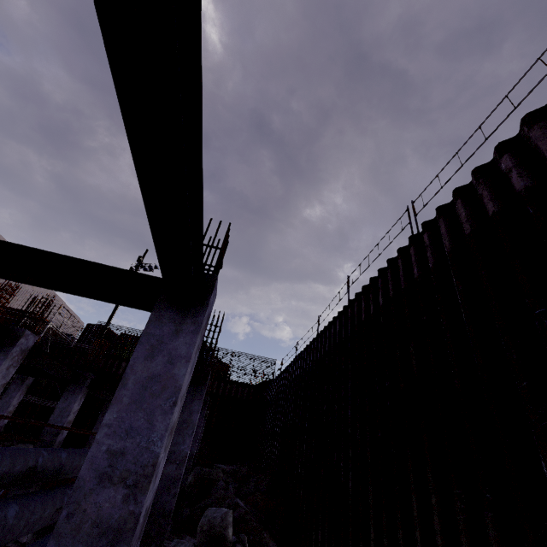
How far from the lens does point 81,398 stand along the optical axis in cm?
1117

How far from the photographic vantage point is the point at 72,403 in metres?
10.8

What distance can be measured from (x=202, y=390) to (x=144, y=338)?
16.5ft

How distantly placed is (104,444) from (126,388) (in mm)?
476

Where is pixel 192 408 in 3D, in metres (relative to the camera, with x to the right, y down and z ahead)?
(-2.11, 3.52, 7.15)

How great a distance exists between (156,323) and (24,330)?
681cm

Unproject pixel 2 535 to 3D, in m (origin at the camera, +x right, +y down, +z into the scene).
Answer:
(-4.22, 4.09, 4.27)

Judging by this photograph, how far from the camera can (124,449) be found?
2486mm

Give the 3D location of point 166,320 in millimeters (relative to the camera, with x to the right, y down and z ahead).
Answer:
(-1254, 545, 3197)

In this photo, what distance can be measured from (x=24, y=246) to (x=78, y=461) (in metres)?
7.26

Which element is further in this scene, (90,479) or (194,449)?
(194,449)

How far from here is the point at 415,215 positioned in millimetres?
7270

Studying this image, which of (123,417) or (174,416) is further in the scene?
(174,416)

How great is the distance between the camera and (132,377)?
281cm

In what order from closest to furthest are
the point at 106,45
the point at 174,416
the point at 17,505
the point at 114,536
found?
the point at 106,45, the point at 114,536, the point at 174,416, the point at 17,505

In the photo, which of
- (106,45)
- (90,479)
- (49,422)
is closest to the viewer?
(106,45)

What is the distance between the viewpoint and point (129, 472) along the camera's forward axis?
2412 millimetres

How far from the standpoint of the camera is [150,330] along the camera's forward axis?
310cm

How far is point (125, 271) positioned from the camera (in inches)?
142

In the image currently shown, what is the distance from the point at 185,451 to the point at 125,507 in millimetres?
5016

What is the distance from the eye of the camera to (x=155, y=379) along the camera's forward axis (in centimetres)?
285

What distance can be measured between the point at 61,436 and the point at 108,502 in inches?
446

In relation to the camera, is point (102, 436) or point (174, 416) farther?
point (174, 416)
